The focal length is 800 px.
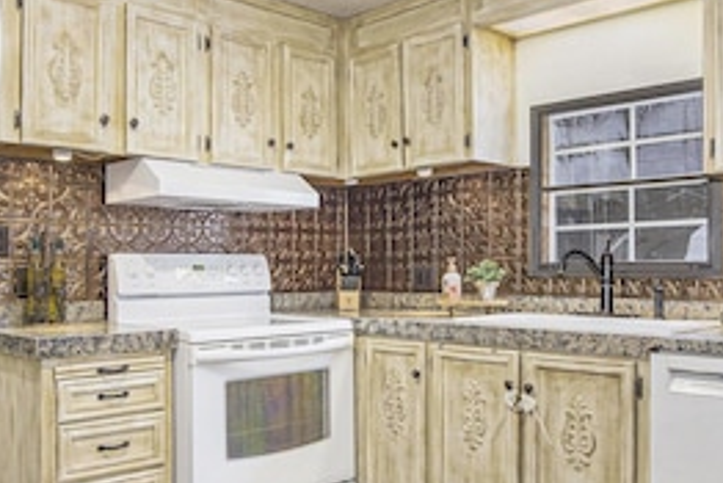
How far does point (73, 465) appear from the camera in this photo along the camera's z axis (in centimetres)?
265

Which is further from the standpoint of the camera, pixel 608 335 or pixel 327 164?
pixel 327 164

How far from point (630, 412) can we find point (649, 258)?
37.9 inches

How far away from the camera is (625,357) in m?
2.50

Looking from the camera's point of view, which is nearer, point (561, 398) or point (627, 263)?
point (561, 398)

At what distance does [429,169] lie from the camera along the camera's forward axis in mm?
3636

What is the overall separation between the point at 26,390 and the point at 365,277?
1961 millimetres

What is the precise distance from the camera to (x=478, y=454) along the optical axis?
2.90 metres

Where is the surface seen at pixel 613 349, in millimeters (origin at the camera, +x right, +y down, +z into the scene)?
(805, 346, 2524)

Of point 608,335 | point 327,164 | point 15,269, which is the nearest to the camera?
point 608,335

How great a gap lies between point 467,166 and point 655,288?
979 millimetres

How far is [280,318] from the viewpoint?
360 cm

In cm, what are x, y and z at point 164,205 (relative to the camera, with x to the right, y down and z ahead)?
(-87, -15, 357)

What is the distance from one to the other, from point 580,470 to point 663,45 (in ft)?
5.62

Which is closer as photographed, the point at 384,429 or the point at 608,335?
the point at 608,335

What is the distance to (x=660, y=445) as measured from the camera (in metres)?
2.39

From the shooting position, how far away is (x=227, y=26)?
3518mm

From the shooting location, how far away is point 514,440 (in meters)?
2.79

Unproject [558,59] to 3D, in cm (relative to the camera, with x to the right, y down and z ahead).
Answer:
(86, -79, 353)

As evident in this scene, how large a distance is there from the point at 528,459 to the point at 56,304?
191 centimetres

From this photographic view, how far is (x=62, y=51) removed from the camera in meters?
3.00

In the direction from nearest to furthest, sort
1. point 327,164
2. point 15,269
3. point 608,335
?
point 608,335, point 15,269, point 327,164

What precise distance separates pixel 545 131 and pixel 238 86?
4.49 feet
